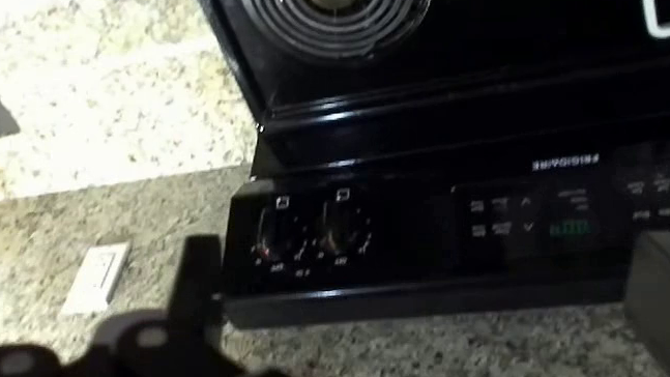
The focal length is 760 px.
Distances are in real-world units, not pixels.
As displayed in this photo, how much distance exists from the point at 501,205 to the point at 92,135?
0.646 metres

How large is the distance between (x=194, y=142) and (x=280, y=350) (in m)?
0.398

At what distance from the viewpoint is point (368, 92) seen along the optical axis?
97.7 centimetres

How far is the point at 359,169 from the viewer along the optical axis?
912mm

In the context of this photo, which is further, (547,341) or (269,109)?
(269,109)

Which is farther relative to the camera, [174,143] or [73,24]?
[174,143]

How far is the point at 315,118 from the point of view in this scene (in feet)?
3.276

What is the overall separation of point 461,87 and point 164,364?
0.873m

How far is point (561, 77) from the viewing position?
91.7cm

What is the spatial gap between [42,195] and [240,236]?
53.2cm

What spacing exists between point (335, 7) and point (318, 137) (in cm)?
17.3

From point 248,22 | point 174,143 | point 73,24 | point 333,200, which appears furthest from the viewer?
point 174,143

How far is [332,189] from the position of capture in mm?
866

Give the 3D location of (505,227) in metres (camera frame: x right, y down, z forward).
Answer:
(0.171, 0.039, 0.780)

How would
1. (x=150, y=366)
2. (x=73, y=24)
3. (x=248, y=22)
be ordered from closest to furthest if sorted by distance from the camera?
(x=150, y=366), (x=248, y=22), (x=73, y=24)

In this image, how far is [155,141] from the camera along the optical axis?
3.724 ft

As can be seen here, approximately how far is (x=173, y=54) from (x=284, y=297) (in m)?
0.401

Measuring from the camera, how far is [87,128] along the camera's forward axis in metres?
1.127

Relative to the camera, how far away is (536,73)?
0.927 metres

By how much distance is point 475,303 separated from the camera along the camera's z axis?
0.779 metres

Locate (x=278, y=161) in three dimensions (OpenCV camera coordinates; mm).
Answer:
(-75, -36, 988)

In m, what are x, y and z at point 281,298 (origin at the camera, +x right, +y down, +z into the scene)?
(-0.059, 0.118, 0.810)

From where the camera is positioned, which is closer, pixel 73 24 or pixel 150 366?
pixel 150 366
